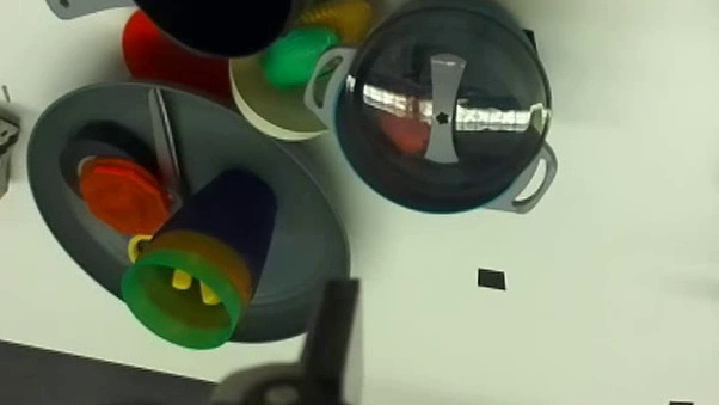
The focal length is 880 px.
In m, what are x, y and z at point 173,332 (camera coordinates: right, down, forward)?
(-0.124, 0.088, 0.604)

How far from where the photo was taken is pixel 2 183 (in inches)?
27.90

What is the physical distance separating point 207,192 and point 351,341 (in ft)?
1.656

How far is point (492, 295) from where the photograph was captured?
672mm

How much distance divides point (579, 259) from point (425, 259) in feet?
0.384

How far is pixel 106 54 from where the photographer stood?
632 mm

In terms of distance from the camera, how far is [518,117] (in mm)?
468

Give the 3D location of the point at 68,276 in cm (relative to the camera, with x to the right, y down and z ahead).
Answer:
(-25.3, 6.5, 79.0)

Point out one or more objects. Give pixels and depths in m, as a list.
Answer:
- round glassy-black lid (442,111): 0.465 m

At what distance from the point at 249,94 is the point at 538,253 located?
0.799ft

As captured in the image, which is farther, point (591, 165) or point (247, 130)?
point (247, 130)

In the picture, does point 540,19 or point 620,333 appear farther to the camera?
point 620,333

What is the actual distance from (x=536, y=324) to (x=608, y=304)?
0.061 metres

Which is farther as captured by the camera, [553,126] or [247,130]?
[247,130]

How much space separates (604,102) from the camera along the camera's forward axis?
544 mm

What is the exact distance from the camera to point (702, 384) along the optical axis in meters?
0.662

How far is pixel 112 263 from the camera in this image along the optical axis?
721 millimetres

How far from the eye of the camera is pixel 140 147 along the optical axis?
64.7cm
